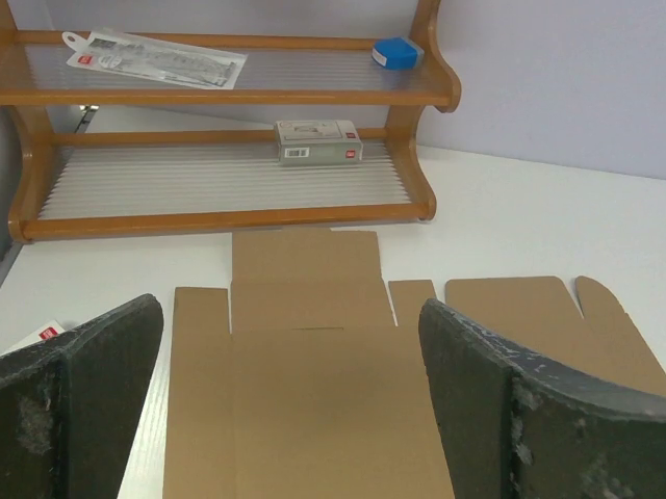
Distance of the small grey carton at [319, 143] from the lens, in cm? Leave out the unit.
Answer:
59.6
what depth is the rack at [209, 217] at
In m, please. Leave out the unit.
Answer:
0.515
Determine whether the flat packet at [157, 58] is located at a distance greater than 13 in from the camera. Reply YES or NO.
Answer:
YES
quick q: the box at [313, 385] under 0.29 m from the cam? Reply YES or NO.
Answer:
NO
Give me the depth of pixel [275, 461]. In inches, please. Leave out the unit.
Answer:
15.4
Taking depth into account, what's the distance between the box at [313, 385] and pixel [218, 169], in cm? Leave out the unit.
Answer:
31.2
